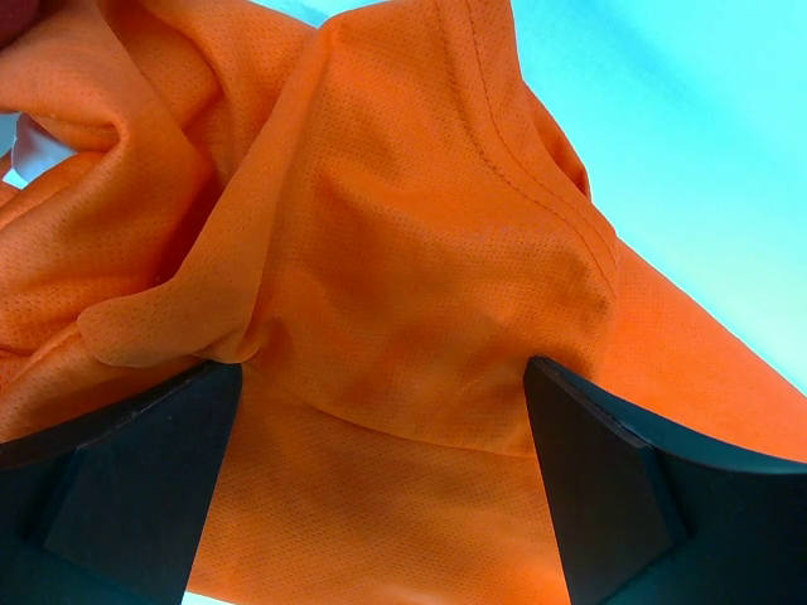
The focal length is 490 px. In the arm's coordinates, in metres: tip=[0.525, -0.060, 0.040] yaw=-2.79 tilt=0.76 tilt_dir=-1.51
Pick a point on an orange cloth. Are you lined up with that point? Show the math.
Orange cloth: pixel (346, 208)
Going straight down, the gripper lands at: (379, 366)
Offset right in the picture: about -0.012 m
Offset up in the picture: about 0.047 m
Picture right, in the arm's axes = (cos(yaw), sin(yaw)) = (cos(-2.79), sin(-2.79)) = (-0.939, -0.344)
Picture up, in the arm's axes = (-sin(yaw), cos(yaw)) = (0.344, -0.939)
Move = offset right * picture right + offset up * picture up = -0.012 * (-0.939, -0.344) + 0.047 * (0.344, -0.939) = (0.027, -0.040) m
Target = tip + move = (0.525, -0.060) + (0.027, -0.040) = (0.552, -0.100) m
Length of the move = sqrt(0.027^2 + (-0.040)^2) = 0.048 m
Lined up (within 0.02 m)? 0.048 >= 0.02, so no
